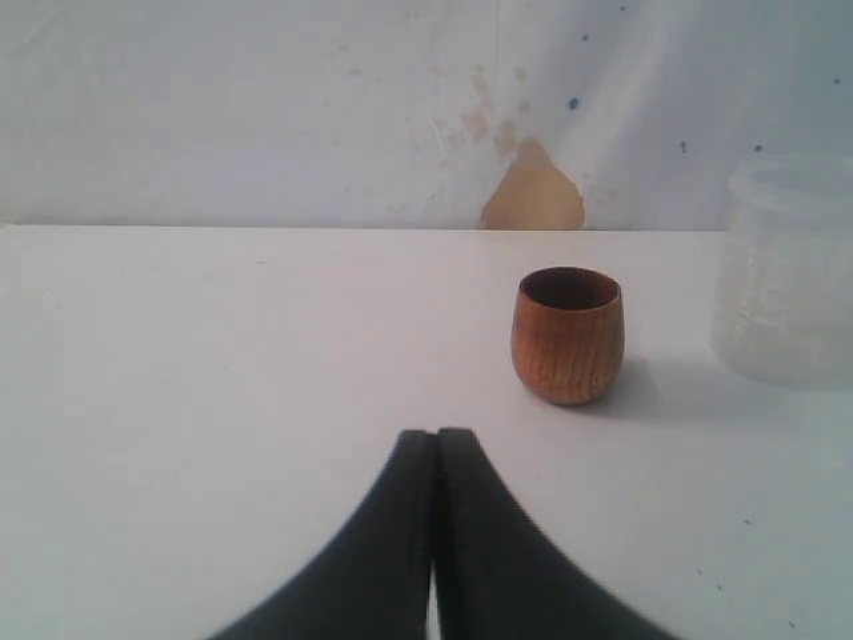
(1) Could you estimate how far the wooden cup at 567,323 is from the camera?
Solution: 41.0 cm
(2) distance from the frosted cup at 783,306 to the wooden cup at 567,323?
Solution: 15.4 cm
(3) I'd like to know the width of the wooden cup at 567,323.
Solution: 7.2 cm
